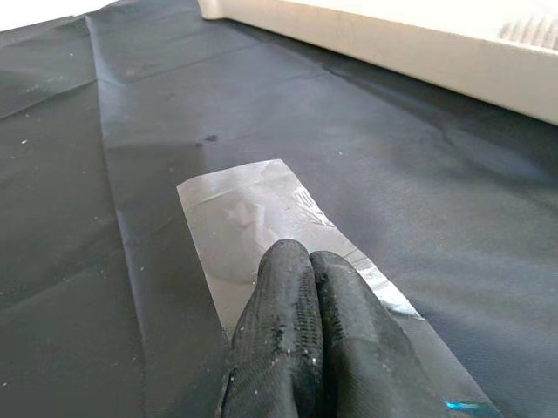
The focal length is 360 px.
Q1. I want to know how far the spot at pixel <311, 76> is from the camera. Answer in m.
A1. 0.295 meters

Q2. I want to know how far the spot at pixel <309, 340> is from the camera. Answer in m.
A2. 0.062 meters

Q3. I want to know how far the spot at pixel <515, 184> is from the camera. Answer in m.
A3. 0.181 meters

Q4. I want to know how far the spot at pixel <51, 354> is from the camera. Answer in m.
A4. 0.142 meters

